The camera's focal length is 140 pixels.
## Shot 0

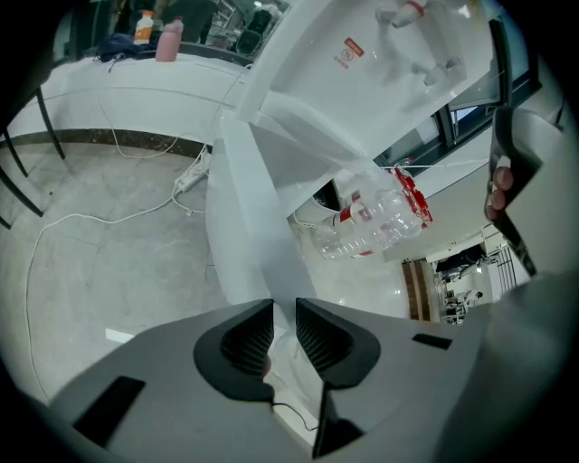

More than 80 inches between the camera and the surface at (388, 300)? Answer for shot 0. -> no
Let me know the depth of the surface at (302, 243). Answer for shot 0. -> around 26.6 inches
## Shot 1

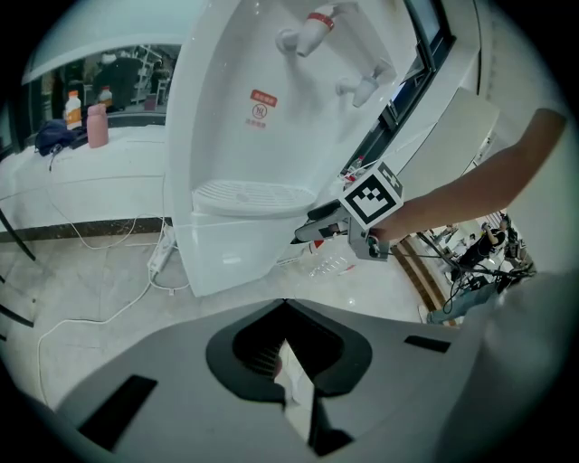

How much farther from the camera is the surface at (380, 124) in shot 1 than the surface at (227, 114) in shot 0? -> 31.3 inches
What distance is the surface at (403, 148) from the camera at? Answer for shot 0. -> around 39.5 inches
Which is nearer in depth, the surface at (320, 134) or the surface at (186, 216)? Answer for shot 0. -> the surface at (320, 134)
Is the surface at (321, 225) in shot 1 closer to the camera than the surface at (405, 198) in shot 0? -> yes
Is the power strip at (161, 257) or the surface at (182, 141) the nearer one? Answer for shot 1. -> the surface at (182, 141)
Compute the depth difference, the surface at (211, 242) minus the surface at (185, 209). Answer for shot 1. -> around 2.8 inches
